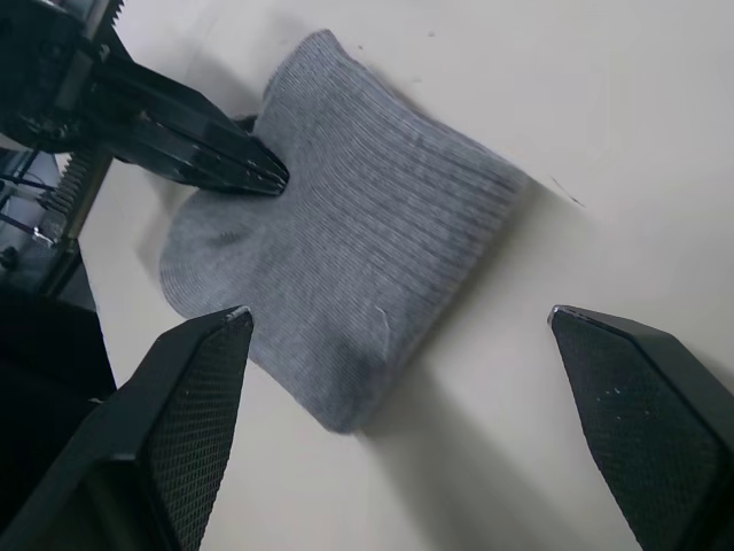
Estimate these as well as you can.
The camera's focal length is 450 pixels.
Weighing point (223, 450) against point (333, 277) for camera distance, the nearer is point (223, 450).
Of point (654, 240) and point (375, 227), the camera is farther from point (375, 227).
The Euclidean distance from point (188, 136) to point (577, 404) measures 14.1 cm.
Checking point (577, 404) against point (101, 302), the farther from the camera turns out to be point (101, 302).
